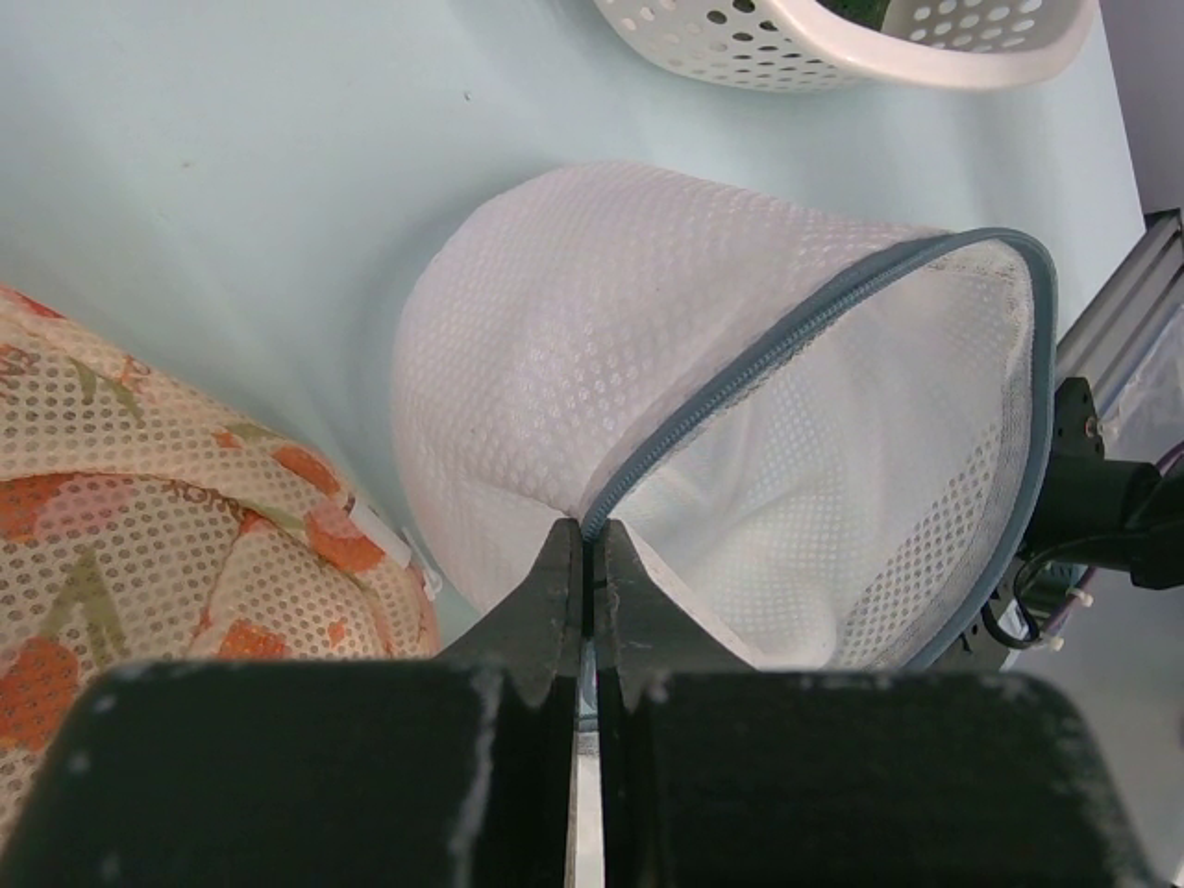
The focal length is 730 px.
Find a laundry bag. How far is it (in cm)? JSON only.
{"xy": [803, 396], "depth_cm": 24.7}
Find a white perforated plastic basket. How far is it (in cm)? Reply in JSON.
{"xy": [753, 45], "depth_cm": 23.6}
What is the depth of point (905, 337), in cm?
21.5
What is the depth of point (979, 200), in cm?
41.4
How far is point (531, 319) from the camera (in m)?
0.172
